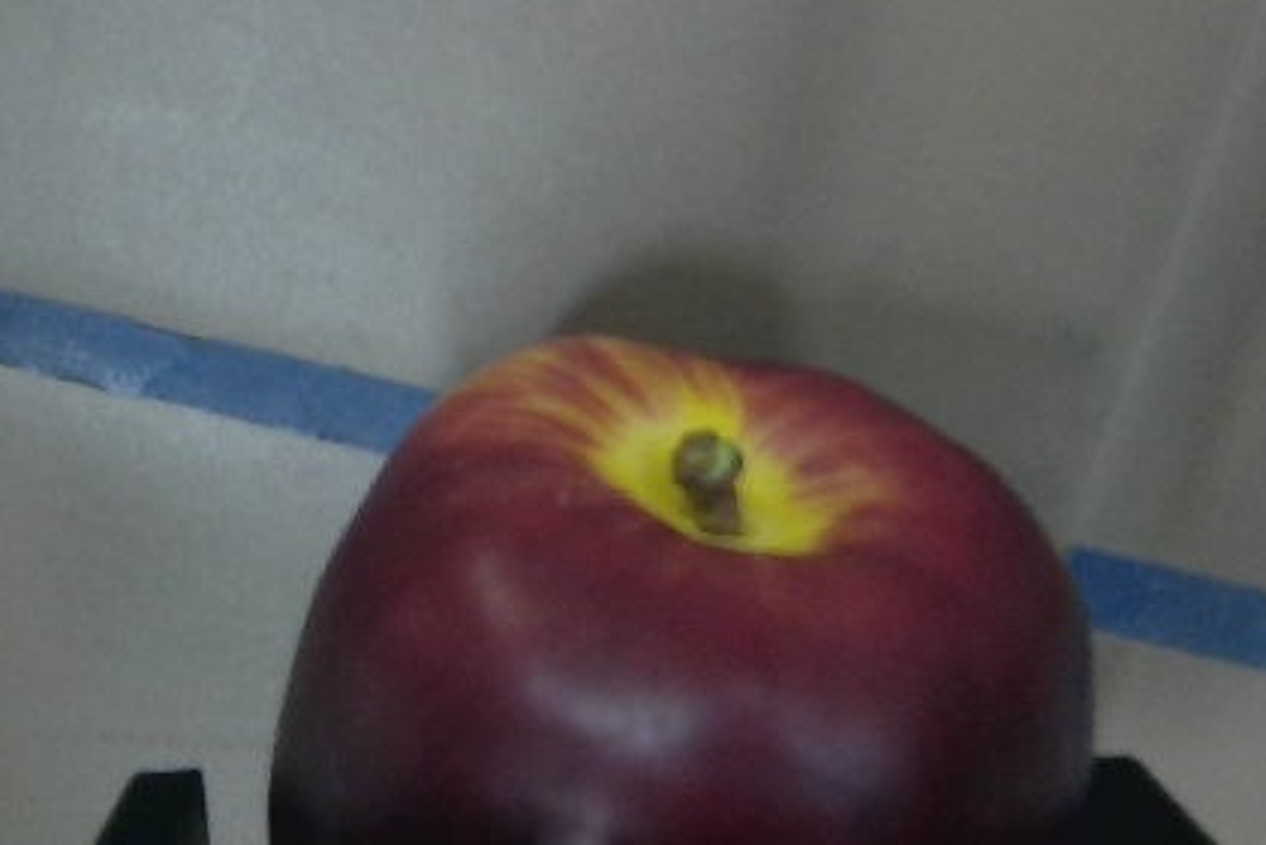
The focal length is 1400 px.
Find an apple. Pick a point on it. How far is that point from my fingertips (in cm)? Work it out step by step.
Where the fingertips would meet: pixel (623, 795), depth ≈ 16.0 cm
Apple: pixel (684, 705), depth ≈ 11.3 cm
Ahead = object depth - fingertip depth = 11.3 - 16.0 = -4.7 cm
Right of the fingertips ≈ 0.1 cm
Down from the fingertips ≈ -2.4 cm
Total distance = √(ahead² + right² + down²) = √((-4.7)² + 0.1² + (-2.4)²) = 5.3 cm
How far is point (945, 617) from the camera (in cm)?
12.2
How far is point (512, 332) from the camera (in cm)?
16.3
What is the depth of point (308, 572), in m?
0.18
